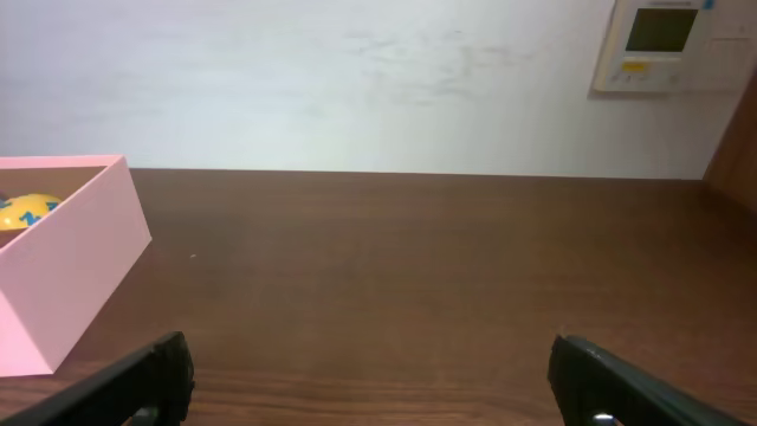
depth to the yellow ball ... 36 cm
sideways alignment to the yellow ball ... Left 34 cm
